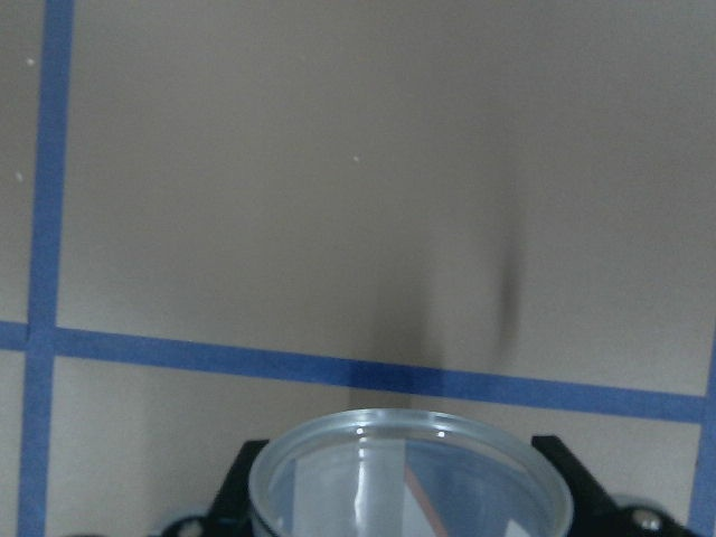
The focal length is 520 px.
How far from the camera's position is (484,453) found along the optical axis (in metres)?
0.162

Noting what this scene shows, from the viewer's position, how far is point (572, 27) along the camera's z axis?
19.6cm

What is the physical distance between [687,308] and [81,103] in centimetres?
24.6

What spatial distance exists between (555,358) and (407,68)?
12.5 cm

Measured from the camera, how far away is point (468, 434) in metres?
0.165

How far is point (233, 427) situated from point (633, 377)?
0.512 ft

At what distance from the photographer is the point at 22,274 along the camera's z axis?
0.198 meters

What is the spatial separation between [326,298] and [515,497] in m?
0.094

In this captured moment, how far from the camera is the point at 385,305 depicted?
0.200 meters

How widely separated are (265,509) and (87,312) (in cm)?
11.0

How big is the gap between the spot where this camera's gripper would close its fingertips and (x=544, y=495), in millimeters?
43

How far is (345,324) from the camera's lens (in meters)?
0.200

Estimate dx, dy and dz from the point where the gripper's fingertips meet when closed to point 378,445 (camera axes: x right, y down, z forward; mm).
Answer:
(-6, -1, 6)

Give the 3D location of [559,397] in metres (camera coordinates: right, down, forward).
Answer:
(0.077, 0.049, 0.200)

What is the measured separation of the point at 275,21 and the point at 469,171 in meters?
0.093

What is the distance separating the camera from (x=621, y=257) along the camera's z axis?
20.0 centimetres

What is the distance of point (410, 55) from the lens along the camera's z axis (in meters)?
0.197

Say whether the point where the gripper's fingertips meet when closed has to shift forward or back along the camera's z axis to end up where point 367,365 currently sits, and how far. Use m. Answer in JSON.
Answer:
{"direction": "forward", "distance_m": 0.040}

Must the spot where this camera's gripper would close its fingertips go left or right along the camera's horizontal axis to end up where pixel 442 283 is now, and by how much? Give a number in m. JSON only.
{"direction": "right", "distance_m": 0.020}

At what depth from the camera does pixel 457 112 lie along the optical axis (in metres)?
0.198

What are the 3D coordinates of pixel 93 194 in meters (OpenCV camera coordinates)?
(-0.101, -0.029, 0.198)

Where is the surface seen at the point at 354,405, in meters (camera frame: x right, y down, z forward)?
(-0.002, 0.052, 0.201)
